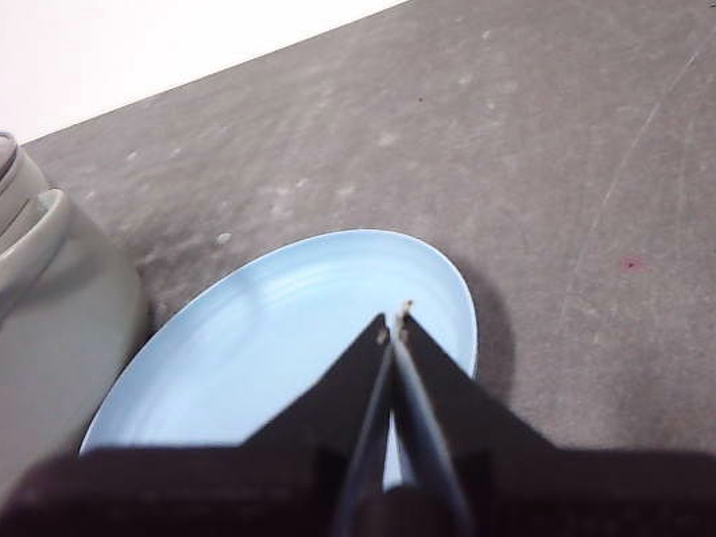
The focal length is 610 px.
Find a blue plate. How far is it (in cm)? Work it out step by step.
Pixel: (258, 337)
Endpoints: (112, 388), (464, 284)
Apparent span = √((464 − 112)² + (388 − 284)²) = 367 px
Physical span ≈ 19.1 cm
Distance from the camera = focal length × physical span / apparent span = 610 × 19.1 / 367 = 31.7 cm
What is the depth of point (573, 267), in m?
0.292
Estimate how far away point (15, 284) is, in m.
0.261
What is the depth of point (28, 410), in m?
0.278
